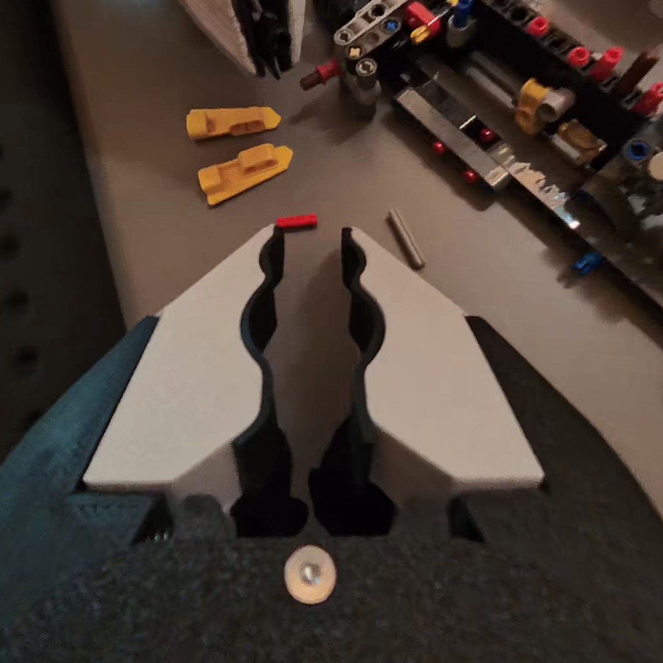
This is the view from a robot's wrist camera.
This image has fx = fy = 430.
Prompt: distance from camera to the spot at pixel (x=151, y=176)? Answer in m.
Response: 0.173 m

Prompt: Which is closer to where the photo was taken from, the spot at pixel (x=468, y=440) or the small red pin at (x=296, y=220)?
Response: The spot at pixel (x=468, y=440)

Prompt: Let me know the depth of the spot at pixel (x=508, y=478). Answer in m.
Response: 0.067 m

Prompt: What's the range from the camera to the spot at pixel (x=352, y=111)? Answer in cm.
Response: 16.8 cm

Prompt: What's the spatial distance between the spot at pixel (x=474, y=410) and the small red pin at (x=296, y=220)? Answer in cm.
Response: 10.6 cm

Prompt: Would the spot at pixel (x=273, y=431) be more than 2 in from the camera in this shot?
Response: Yes

